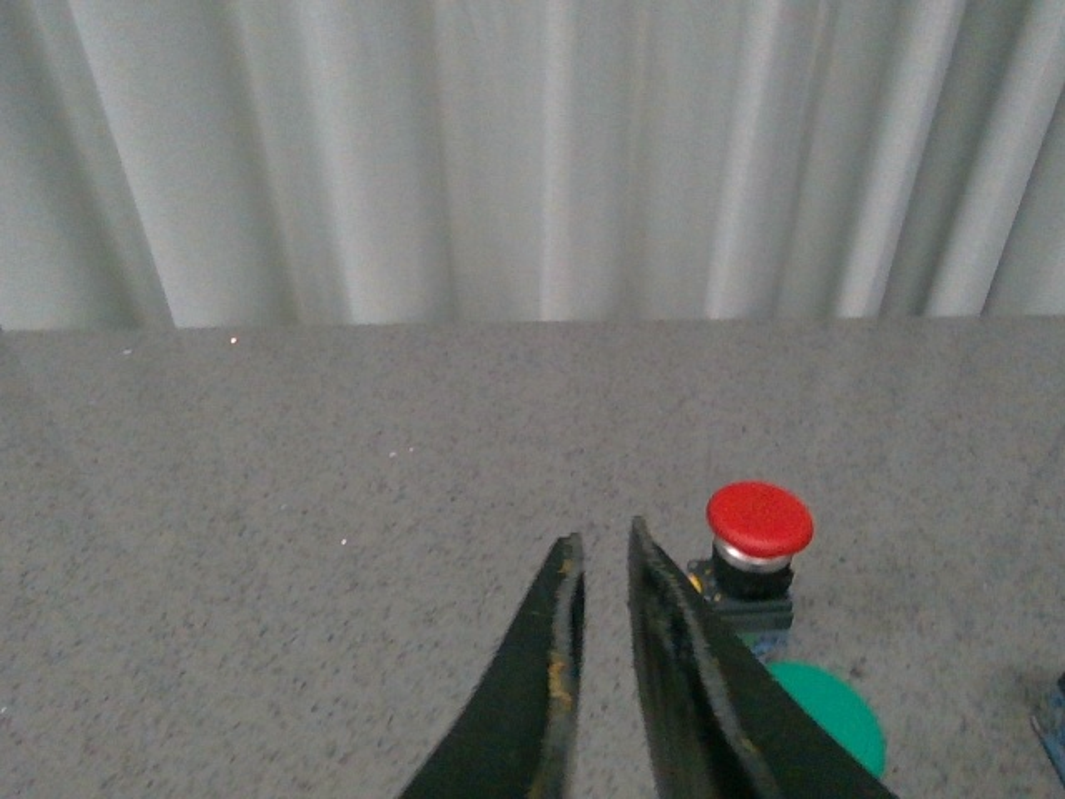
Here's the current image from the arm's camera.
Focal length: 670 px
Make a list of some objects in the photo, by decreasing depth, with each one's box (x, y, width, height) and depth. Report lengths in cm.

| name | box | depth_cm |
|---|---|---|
| white curtain | [0, 0, 1065, 330] | 49.8 |
| red push button | [707, 481, 107, 78] | 23.9 |
| green round disc | [767, 661, 118, 116] | 17.7 |

